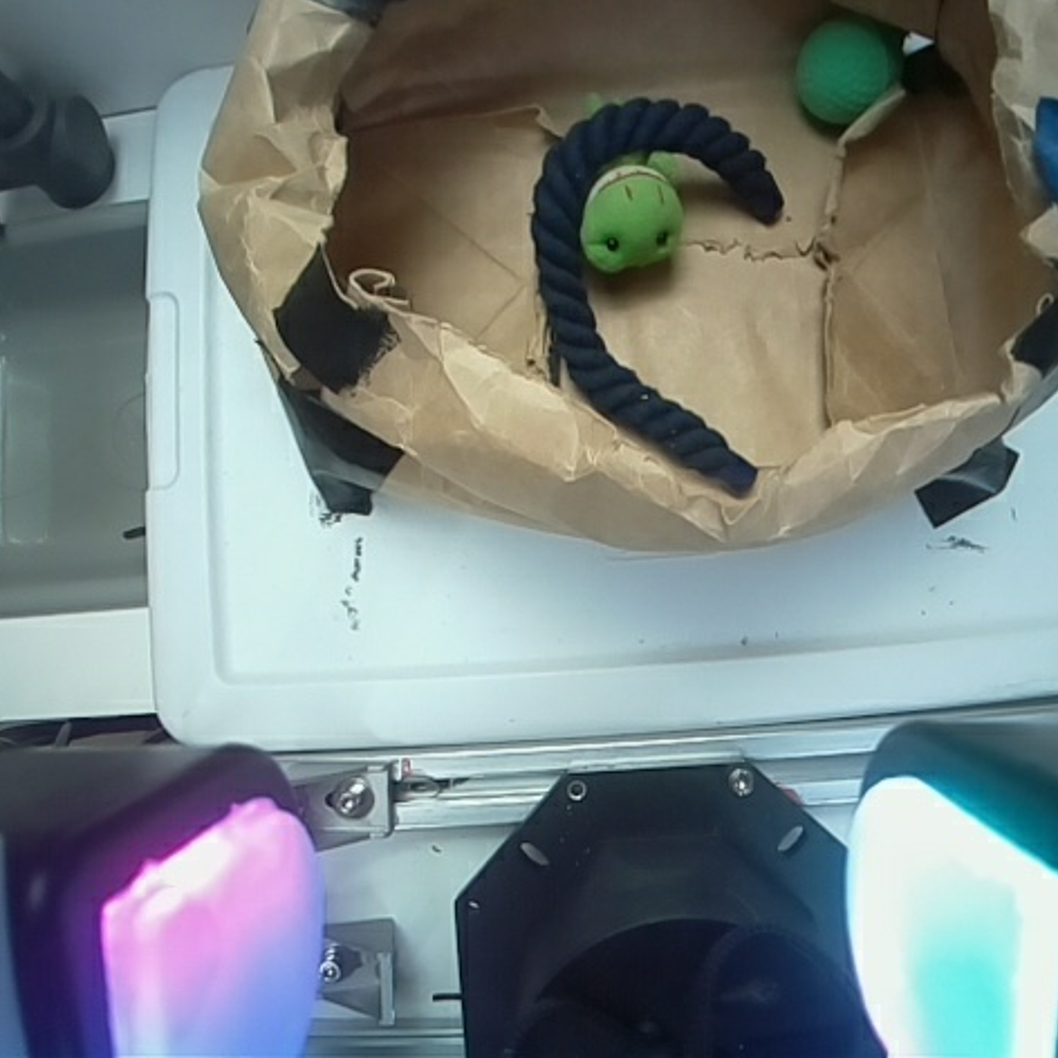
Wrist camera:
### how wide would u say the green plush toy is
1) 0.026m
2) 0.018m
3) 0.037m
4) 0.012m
3)

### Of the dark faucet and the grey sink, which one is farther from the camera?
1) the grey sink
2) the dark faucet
1)

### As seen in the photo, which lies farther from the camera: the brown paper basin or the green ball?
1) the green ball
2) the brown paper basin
1)

